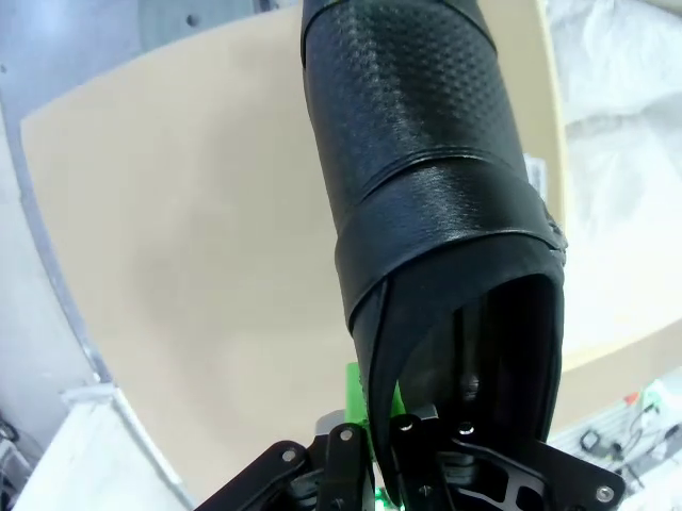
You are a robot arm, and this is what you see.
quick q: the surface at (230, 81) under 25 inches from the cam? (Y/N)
Y
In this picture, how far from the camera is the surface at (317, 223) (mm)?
353
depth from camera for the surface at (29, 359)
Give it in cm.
140.2
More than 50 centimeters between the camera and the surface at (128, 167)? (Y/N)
N
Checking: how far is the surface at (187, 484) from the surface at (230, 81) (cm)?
54.5
